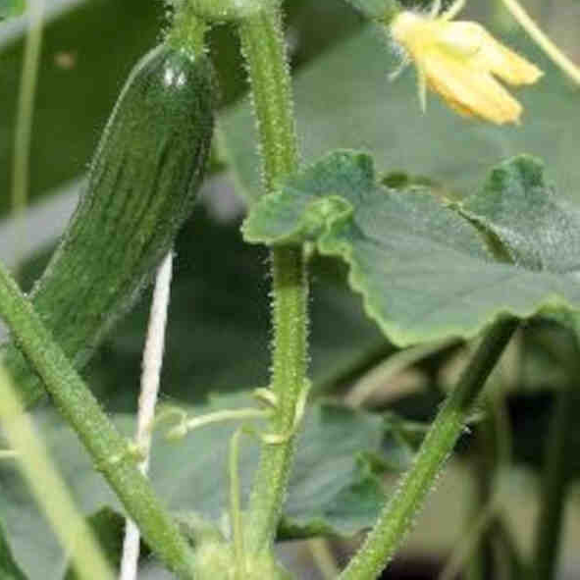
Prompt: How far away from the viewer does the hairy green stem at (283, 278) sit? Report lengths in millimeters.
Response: 947

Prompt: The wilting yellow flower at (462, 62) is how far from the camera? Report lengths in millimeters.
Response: 909

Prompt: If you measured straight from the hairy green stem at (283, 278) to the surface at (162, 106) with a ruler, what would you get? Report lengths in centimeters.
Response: 5.8

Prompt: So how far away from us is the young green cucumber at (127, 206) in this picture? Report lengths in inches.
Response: 37.5

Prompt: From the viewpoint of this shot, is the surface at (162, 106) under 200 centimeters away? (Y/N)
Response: Y

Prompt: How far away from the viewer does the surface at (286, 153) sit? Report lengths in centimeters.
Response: 93.8

